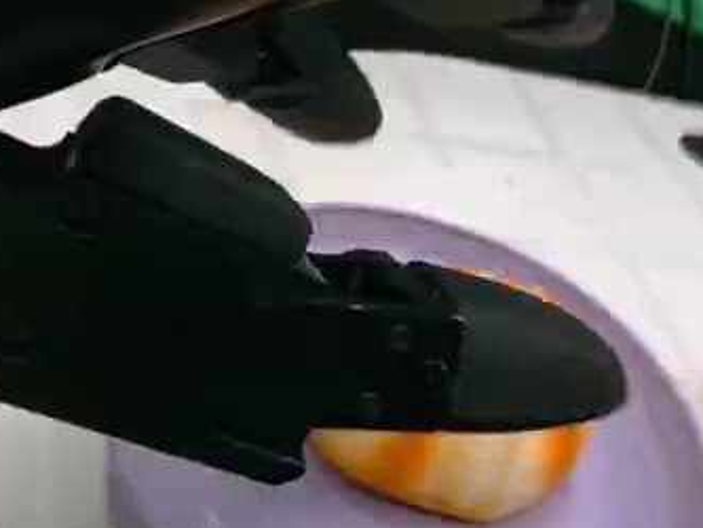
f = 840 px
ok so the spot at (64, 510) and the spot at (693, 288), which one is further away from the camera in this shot spot at (693, 288)
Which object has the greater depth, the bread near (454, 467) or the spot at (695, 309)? spot at (695, 309)
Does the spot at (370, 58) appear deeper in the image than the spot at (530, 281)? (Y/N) Y
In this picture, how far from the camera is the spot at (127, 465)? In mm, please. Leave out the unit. 240
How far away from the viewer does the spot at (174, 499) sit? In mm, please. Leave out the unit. 239
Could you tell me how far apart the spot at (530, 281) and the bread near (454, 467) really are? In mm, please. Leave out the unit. 115
